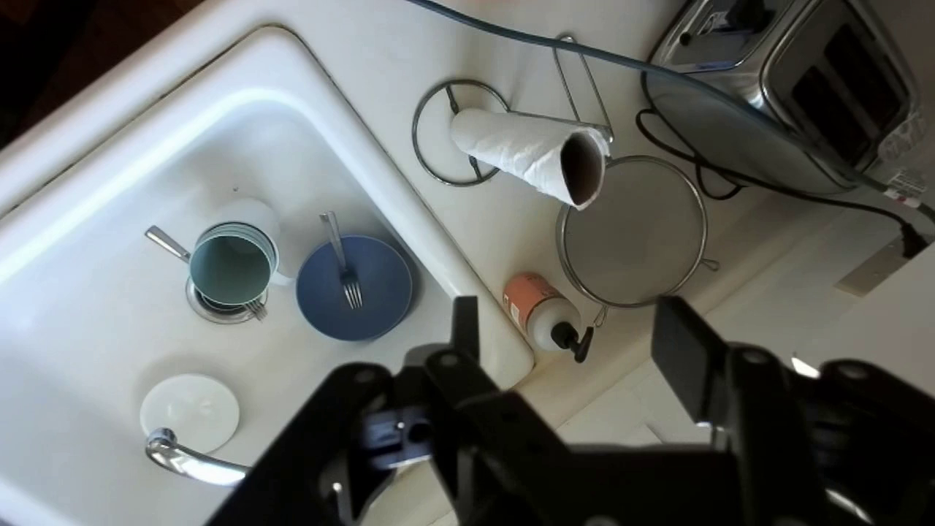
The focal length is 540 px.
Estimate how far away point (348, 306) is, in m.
0.83
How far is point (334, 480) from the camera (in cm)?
8.9
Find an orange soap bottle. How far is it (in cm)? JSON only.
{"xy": [533, 307], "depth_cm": 65.5}
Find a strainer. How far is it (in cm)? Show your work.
Location: (635, 234)
Edge pixels: (577, 290), (691, 181)
Apparent size = sqrt((691 - 577)^2 + (290 - 181)^2) = 158 px
Physical size ≈ 21.9 cm
Distance = focal length * physical size / apparent size = 540 * 21.9 / 158 = 74.8 cm
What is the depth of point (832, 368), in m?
0.12
